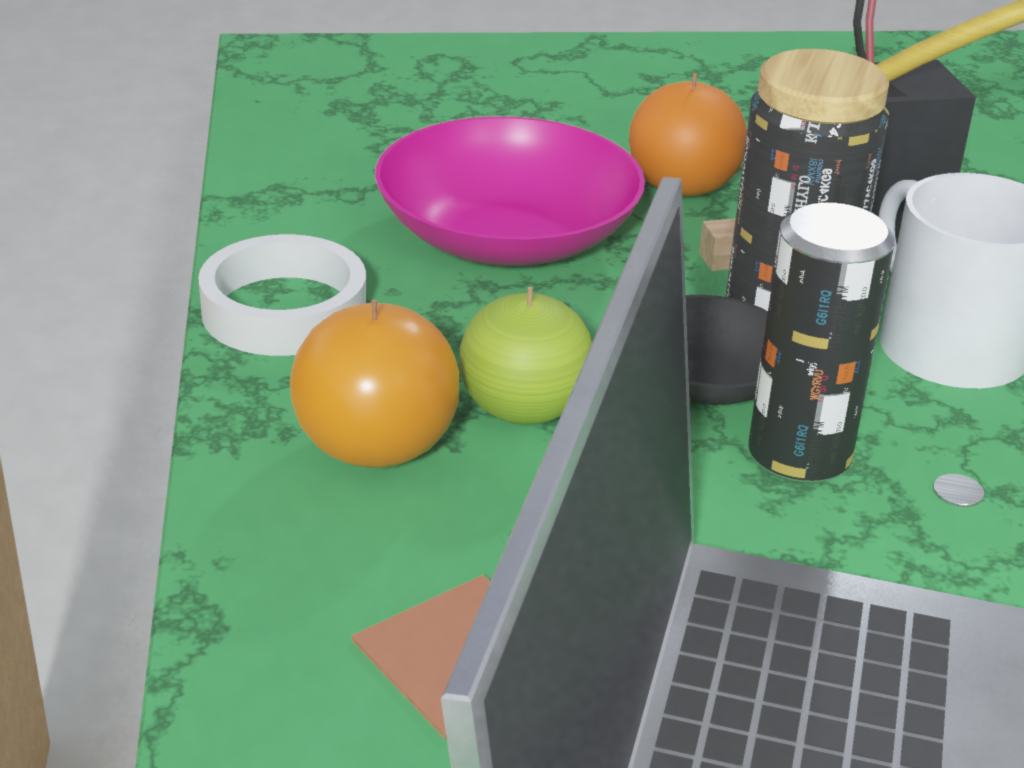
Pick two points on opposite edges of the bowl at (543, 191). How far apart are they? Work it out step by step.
Physical size ≈ 16.0 cm
Edges: (380, 191), (643, 191)
Size in the image = 643 − 380 = 263 px
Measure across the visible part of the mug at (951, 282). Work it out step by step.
Physical size ≈ 12.0 cm
Edges: (951, 174), (951, 385)
Size in the image = 385 − 174 = 211 px
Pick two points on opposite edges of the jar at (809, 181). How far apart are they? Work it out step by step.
Physical size ≈ 7.1 cm
Edges: (742, 173), (874, 190)
Size in the image = √((874 − 742)² + (190 − 173)²) = 133 px
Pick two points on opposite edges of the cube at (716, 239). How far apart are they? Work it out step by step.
Physical size ≈ 3.1 cm
Edges: (713, 270), (719, 220)
Size in the image = √((719 − 713)² + (270 − 220)²) = 50 px
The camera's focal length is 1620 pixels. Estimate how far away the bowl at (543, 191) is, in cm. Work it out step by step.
Depth = focal length × physical size / size in the image = 1620 × 16.0 / 263 = 98.6 cm
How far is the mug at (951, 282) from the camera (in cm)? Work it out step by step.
Depth = focal length × physical size / size in the image = 1620 × 12.0 / 211 = 92.1 cm
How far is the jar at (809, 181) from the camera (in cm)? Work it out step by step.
Depth = focal length × physical size / size in the image = 1620 × 7.1 / 133 = 86.5 cm
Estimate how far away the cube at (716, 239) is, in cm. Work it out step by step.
Depth = focal length × physical size / size in the image = 1620 × 3.1 / 50 = 100.4 cm
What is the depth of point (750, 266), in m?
0.898
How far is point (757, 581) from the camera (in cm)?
72.6
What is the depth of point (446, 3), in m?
3.458
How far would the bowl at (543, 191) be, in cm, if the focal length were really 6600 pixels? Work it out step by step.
Depth = focal length × physical size / size in the image = 6600 × 16.0 / 263 = 401.5 cm
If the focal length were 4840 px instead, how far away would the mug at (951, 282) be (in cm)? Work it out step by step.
Depth = focal length × physical size / size in the image = 4840 × 12.0 / 211 = 275.3 cm
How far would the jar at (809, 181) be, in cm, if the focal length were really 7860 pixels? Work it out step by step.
Depth = focal length × physical size / size in the image = 7860 × 7.1 / 133 = 419.6 cm
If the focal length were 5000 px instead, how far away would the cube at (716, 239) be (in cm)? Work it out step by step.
Depth = focal length × physical size / size in the image = 5000 × 3.1 / 50 = 310.0 cm
